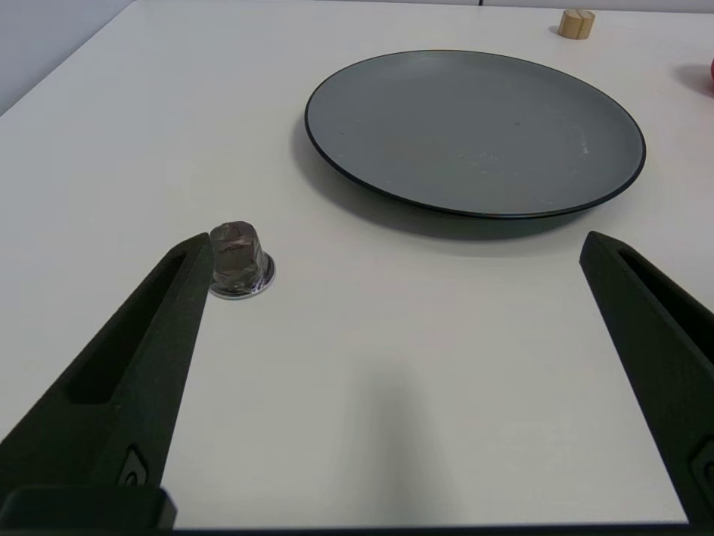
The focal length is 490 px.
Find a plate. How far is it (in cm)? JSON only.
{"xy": [476, 131], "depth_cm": 34.8}
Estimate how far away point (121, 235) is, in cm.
27.2
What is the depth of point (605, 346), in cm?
22.2
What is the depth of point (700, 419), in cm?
7.9
